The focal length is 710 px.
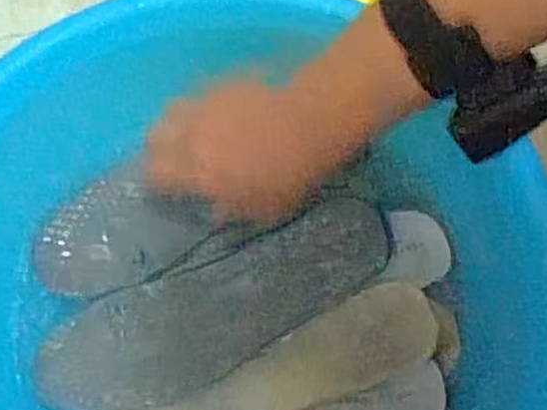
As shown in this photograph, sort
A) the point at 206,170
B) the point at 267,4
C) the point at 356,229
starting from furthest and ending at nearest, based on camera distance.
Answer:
the point at 356,229
the point at 267,4
the point at 206,170

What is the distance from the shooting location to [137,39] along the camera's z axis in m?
0.489

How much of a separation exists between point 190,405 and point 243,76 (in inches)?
9.22

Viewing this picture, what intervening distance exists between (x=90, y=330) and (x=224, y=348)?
0.095m

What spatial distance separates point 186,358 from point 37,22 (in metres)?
0.339

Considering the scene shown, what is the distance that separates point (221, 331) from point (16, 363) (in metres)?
0.138

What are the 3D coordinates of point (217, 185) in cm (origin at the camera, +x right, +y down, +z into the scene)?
(-3.2, -1.1, 40.5)

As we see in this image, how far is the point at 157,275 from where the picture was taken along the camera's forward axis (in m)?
0.524

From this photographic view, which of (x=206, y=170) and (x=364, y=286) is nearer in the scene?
(x=206, y=170)

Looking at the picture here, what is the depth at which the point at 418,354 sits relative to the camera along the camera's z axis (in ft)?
1.629

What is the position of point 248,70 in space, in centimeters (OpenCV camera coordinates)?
(-1.8, -9.6, 50.3)

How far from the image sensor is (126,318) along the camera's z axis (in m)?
0.518

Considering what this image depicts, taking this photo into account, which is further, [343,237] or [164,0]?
[343,237]

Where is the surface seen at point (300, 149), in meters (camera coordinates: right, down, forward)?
(0.015, -0.030, 0.382)

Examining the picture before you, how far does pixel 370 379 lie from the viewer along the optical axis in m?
0.498

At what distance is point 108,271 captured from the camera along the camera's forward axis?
0.524 meters

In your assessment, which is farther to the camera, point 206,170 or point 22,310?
point 22,310

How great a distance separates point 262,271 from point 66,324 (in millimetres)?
142

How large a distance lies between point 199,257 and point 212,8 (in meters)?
0.179

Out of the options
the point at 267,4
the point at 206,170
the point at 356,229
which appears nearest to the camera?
the point at 206,170

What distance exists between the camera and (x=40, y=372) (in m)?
0.502

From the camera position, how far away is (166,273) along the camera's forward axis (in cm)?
52.4

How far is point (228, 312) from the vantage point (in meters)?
0.520
